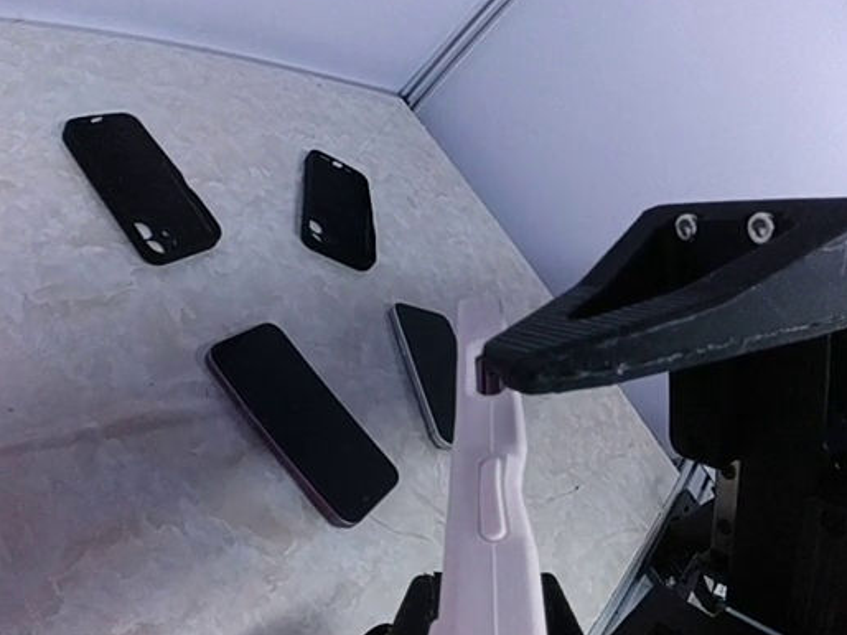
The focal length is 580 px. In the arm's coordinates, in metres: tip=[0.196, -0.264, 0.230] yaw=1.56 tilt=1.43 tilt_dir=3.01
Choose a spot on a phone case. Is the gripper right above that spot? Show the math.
Phone case: pixel (160, 213)
Going straight down, the gripper lands: below the picture
Error right in the picture ~ -0.126 m
Error up in the picture ~ 0.308 m
Picture right, in the arm's axes = (cos(yaw), sin(yaw)) = (cos(1.56), sin(1.56)) = (0.011, 1.000)
Picture up, in the arm's axes = (-sin(yaw), cos(yaw)) = (-1.000, 0.011)
Move = error right * picture right + error up * picture up = -0.126 * (0.011, 1.000) + 0.308 * (-1.000, 0.011) = (-0.309, -0.123) m
New position = tip + move = (0.196, -0.264) + (-0.309, -0.123) = (-0.113, -0.387) m
Length of the move = sqrt((-0.309)**2 + (-0.123)**2) = 0.333 m
Lined up (within 0.02 m)? 0.333 >= 0.02, so no
